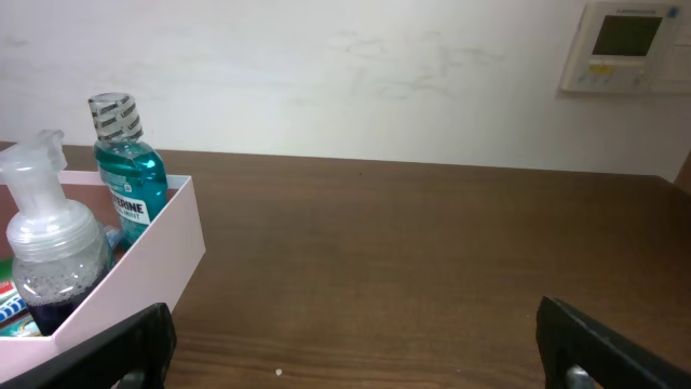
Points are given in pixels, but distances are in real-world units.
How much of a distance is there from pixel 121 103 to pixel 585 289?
47.1 centimetres

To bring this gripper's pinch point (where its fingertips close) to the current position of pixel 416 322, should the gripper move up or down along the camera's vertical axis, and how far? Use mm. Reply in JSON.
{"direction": "down", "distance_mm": 81}

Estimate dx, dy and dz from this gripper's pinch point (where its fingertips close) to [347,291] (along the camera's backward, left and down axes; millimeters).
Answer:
(-250, -5, 61)

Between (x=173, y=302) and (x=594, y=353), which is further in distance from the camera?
(x=173, y=302)

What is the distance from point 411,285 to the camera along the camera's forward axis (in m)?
0.355

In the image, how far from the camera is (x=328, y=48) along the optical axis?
0.540 metres

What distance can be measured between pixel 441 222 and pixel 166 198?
0.325 m

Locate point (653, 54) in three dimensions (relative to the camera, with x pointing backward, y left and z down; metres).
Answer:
(-0.515, -0.461, -0.206)

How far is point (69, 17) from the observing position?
0.536 metres

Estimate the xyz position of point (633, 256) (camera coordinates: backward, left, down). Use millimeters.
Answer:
(-411, -345, 75)

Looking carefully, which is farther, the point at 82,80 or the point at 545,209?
the point at 82,80

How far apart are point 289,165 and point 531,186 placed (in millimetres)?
394

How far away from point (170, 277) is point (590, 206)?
1.830ft

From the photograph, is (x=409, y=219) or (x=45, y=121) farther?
(x=45, y=121)

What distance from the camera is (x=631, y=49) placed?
512 millimetres

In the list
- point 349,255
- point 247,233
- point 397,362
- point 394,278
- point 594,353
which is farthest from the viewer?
point 247,233

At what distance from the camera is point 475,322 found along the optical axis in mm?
317

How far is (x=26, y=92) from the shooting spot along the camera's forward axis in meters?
0.598

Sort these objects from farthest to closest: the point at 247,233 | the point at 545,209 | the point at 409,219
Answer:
the point at 545,209 > the point at 409,219 > the point at 247,233

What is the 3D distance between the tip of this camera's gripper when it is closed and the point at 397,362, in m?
0.214

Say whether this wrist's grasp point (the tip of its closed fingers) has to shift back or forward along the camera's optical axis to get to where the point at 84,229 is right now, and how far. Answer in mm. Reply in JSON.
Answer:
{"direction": "forward", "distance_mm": 134}

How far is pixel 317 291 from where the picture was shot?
13.53 inches

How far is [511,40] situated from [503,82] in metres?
0.062

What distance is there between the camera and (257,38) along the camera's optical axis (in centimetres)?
53.8

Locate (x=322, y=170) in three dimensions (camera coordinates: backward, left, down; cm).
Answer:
(-57.9, 3.3, -3.8)

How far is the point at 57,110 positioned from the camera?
0.612m

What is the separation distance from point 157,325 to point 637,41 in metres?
0.685
